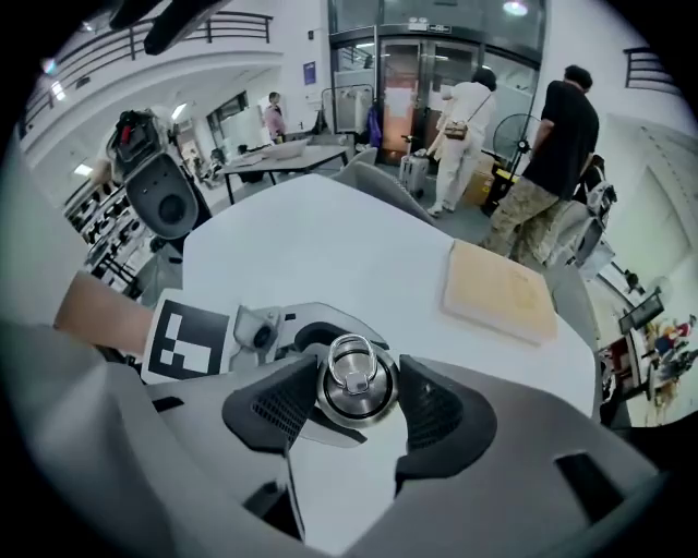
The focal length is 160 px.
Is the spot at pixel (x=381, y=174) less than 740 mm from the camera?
Yes.
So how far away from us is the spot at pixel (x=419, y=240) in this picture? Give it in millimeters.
Looking through the camera, the spot at pixel (x=419, y=240) is about 345 mm away.
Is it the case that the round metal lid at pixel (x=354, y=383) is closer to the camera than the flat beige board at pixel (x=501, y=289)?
Yes.
